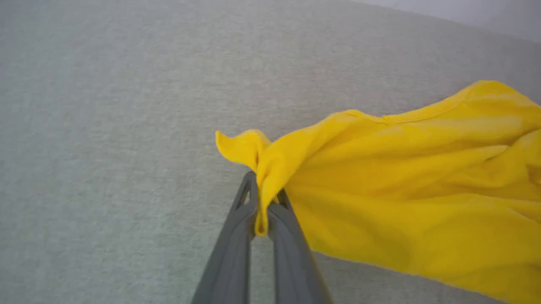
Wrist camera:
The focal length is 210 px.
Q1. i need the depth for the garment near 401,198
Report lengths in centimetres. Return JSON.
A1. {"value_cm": 15.7}

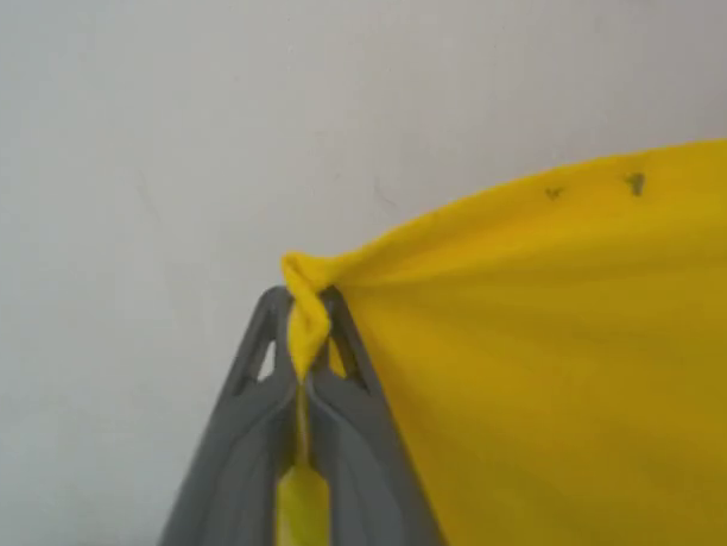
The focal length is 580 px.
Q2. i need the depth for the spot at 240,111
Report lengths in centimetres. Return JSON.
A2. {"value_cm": 28.6}

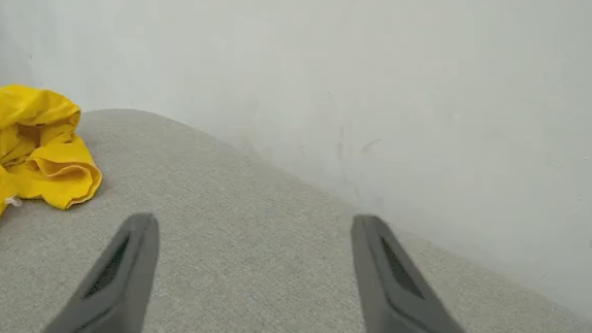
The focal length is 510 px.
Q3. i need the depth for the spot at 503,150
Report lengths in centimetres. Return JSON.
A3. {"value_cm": 46.8}

